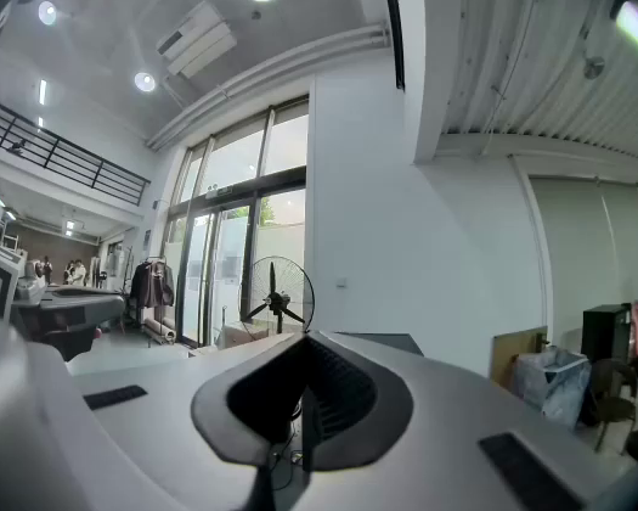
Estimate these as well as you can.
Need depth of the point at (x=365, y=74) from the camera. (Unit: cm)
206.4
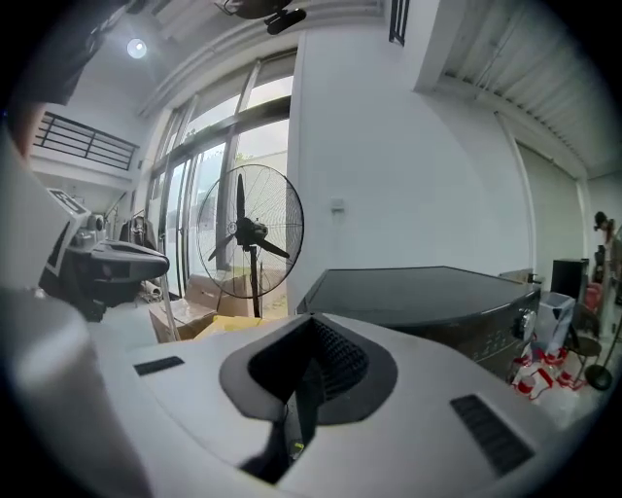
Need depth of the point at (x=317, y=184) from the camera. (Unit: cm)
103.4
